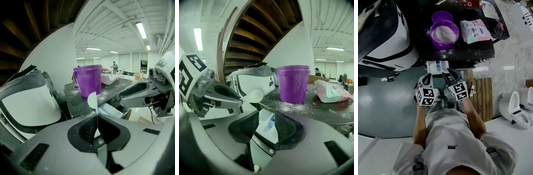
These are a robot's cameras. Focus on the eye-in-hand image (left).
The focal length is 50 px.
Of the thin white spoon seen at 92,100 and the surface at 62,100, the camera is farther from the surface at 62,100.
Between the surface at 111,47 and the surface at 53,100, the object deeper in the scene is the surface at 111,47.
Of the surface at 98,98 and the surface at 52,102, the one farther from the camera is the surface at 52,102.
